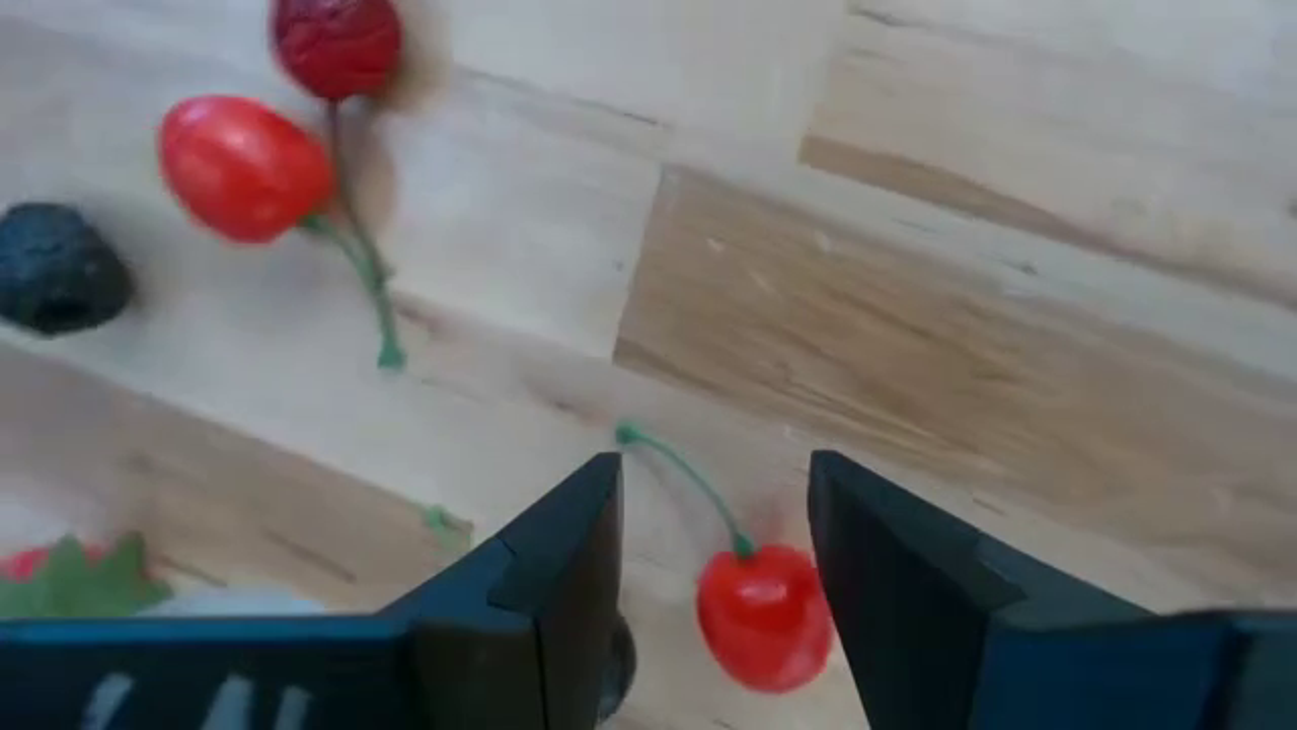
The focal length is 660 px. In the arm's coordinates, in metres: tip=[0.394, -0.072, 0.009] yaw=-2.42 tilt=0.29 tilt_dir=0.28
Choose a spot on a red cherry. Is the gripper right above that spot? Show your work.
Red cherry: at (763, 607)
Spot straight below the gripper: (734, 450)
Offset right in the picture ~ 0.007 m
Offset up in the picture ~ -0.026 m
Picture right, in the arm's axes = (cos(yaw), sin(yaw)) = (cos(-2.42), sin(-2.42)) = (-0.751, -0.661)
Picture up, in the arm's axes = (-sin(yaw), cos(yaw)) = (0.661, -0.751)
Move = offset right * picture right + offset up * picture up = 0.007 * (-0.751, -0.661) + (-0.026) * (0.661, -0.751) = (-0.022, 0.015) m
Target = tip + move = (0.394, -0.072) + (-0.022, 0.015) = (0.372, -0.057) m
Length of the move = sqrt((-0.022)**2 + 0.015**2) = 0.027 m
Lined up (within 0.02 m)? 0.027 >= 0.02, so no
